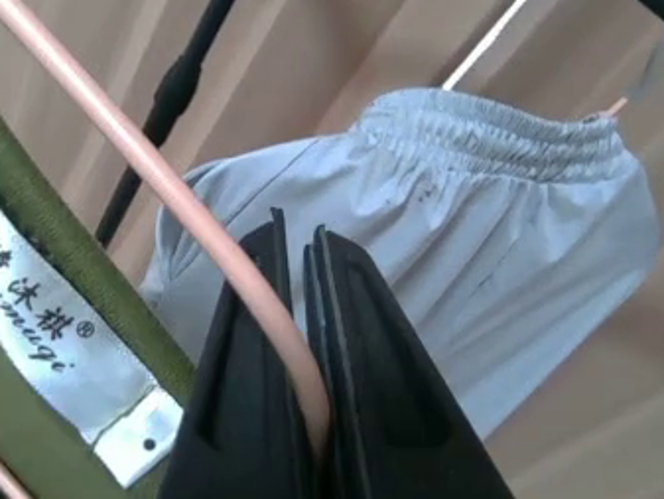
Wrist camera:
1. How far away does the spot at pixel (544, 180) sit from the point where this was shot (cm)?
43.7 cm
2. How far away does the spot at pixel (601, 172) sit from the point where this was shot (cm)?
45.0 cm
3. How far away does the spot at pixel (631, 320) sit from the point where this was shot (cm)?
63.9 cm
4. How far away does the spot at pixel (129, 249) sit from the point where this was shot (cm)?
109.9 cm
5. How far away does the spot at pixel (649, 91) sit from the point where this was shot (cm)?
54.9 cm
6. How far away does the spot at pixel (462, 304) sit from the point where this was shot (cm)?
50.3 cm
